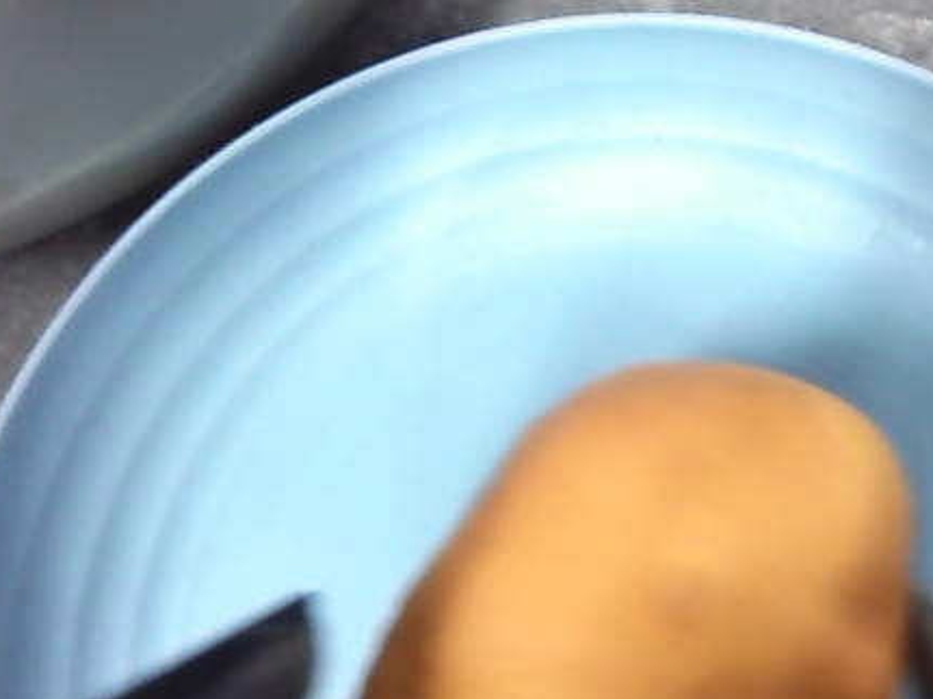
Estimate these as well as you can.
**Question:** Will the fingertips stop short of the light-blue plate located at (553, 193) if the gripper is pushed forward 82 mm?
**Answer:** nope

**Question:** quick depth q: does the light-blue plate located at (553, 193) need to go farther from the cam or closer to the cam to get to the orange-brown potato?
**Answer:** closer

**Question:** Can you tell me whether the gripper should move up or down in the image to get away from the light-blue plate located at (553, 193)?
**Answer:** down

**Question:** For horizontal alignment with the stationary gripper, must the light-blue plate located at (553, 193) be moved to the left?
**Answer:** nope

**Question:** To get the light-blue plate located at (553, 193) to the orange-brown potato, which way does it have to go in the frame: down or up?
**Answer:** down

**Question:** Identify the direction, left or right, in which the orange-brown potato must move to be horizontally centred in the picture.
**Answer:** left

